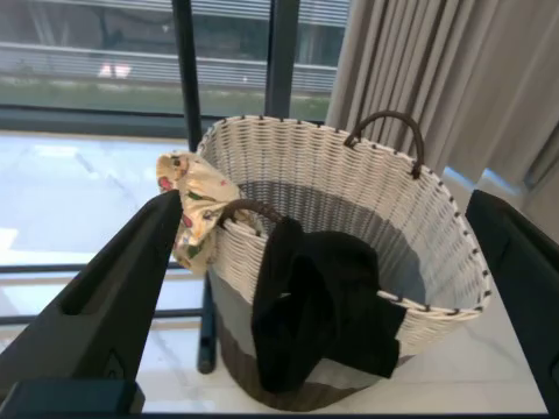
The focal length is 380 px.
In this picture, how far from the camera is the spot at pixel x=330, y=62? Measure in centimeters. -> 138.8 centimeters
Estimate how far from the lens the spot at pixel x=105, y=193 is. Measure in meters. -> 1.228 meters
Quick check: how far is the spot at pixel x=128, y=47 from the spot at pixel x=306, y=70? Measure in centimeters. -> 63.9 centimeters
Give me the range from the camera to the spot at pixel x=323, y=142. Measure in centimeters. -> 76.8 centimeters
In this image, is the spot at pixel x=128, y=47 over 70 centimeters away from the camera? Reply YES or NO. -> YES
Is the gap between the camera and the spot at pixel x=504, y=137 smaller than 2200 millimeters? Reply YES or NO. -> YES
